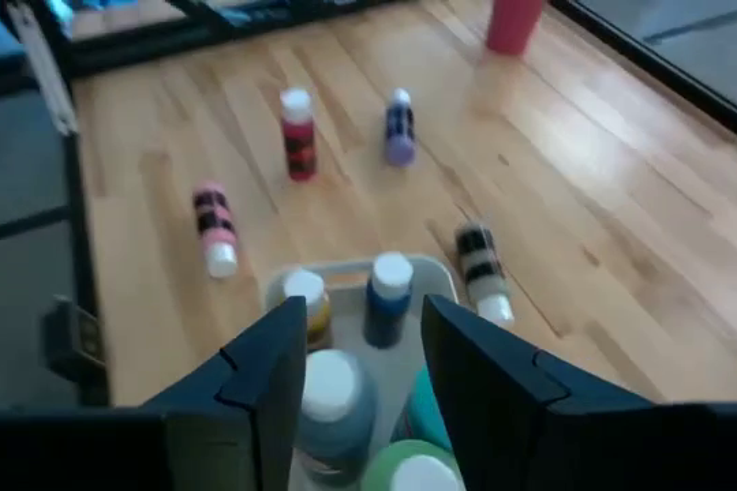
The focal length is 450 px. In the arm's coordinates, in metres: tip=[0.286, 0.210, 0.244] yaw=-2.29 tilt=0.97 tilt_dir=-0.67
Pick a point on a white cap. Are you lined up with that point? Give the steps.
White cap: pixel (332, 377)
Spot straight below the gripper: (376, 471)
Error right in the picture: about -0.019 m
Error up in the picture: about 0.020 m
Picture right, in the arm's axes = (cos(yaw), sin(yaw)) = (cos(-2.29), sin(-2.29)) = (-0.659, -0.752)
Picture up, in the arm's axes = (-sin(yaw), cos(yaw)) = (0.752, -0.659)
Move = error right * picture right + error up * picture up = -0.019 * (-0.659, -0.752) + 0.020 * (0.752, -0.659) = (0.028, 0.001) m
Goal = tip + move = (0.286, 0.210) + (0.028, 0.001) = (0.314, 0.211) m
Distance to move = sqrt(0.028^2 + 0.001^2) = 0.028 m
Lined up (within 0.02 m)? 0.028 >= 0.02, so no
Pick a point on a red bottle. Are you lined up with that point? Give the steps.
Red bottle: pixel (294, 97)
Spot straight below the gripper: (376, 471)
Error right in the picture: about -0.060 m
Error up in the picture: about 0.305 m
Picture right, in the arm's axes = (cos(yaw), sin(yaw)) = (cos(-2.29), sin(-2.29)) = (-0.659, -0.752)
Picture up, in the arm's axes = (-sin(yaw), cos(yaw)) = (0.752, -0.659)
Move = error right * picture right + error up * picture up = -0.060 * (-0.659, -0.752) + 0.305 * (0.752, -0.659) = (0.269, -0.156) m
Goal = tip + move = (0.286, 0.210) + (0.269, -0.156) = (0.555, 0.054) m
Distance to move = sqrt(0.269^2 + (-0.156)^2) = 0.311 m
Lined up (within 0.02 m)? 0.311 >= 0.02, so no
